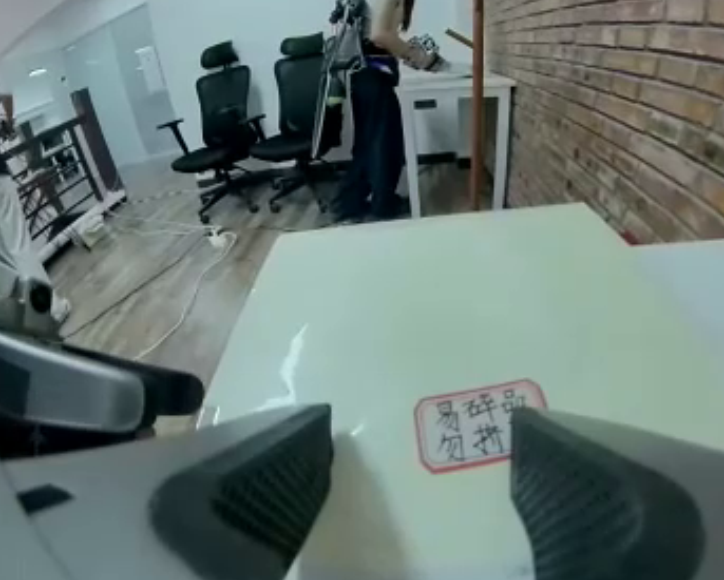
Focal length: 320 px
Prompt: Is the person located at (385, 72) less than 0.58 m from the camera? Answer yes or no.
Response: No

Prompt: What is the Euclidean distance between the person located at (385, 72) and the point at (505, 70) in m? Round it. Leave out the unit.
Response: 0.7

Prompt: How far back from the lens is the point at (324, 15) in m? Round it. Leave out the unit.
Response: 1.8

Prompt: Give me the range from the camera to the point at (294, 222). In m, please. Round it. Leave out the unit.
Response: 2.0

